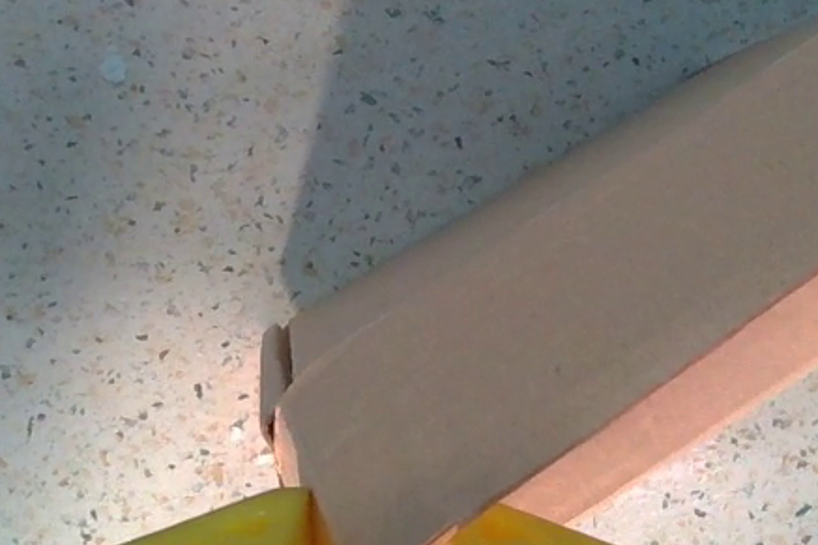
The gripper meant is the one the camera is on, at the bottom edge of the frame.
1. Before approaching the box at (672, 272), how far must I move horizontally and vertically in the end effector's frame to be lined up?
right 3.9 centimeters and up 2.9 centimeters
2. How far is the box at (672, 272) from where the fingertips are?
5.1 centimeters
